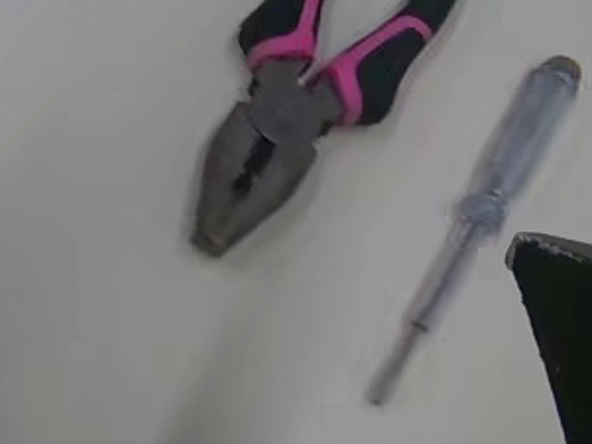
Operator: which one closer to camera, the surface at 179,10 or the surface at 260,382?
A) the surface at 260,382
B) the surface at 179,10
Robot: A)
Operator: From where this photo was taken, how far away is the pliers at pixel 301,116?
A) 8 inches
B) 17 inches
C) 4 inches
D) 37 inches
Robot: A)
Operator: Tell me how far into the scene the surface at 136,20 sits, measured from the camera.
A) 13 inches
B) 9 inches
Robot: B)
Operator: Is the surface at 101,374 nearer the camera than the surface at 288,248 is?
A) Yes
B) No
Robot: A)
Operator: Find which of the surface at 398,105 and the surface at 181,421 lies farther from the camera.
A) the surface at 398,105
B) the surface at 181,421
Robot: A)
